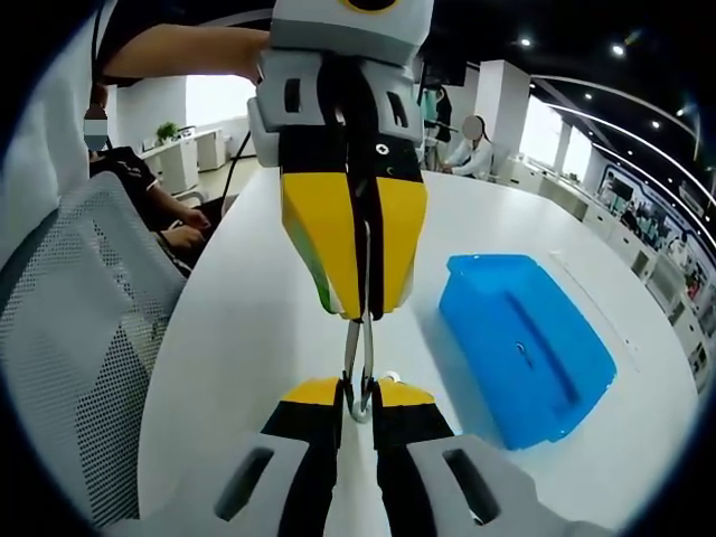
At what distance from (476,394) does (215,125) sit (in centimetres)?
487.6

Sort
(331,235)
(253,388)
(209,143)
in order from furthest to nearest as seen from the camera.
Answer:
(209,143) → (253,388) → (331,235)

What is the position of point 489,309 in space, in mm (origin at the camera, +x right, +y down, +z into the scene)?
(90, 24, 146)

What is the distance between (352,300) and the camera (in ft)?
0.228

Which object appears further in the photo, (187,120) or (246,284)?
(187,120)

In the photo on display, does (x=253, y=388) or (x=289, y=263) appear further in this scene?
(x=289, y=263)

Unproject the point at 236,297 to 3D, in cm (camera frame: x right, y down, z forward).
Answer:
(-11.6, 2.2, 20.2)

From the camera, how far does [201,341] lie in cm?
15.8

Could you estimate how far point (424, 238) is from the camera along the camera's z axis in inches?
12.64

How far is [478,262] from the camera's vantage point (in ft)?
0.654

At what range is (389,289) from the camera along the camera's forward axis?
0.075 metres

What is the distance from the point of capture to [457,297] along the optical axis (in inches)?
7.24

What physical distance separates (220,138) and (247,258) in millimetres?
4233

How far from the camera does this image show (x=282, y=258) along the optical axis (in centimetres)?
25.4

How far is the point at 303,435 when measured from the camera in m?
0.060

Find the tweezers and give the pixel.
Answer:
[358,358]

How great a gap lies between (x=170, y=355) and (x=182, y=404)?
4.8 centimetres

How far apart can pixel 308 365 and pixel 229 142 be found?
15.360 ft
